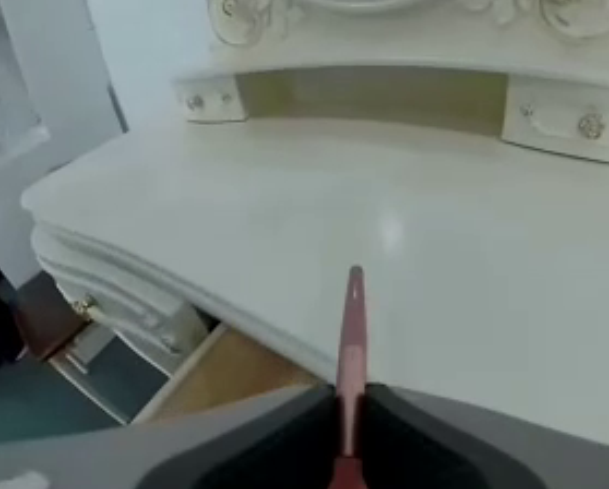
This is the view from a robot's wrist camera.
For the point at [79, 18] versus the point at [359, 243], closer to the camera is the point at [359, 243].
For the point at [62, 147] versus the point at [193, 142], closer to the camera is the point at [193, 142].
For the point at [393, 306] versus the point at [319, 247], closer to the camera is the point at [393, 306].
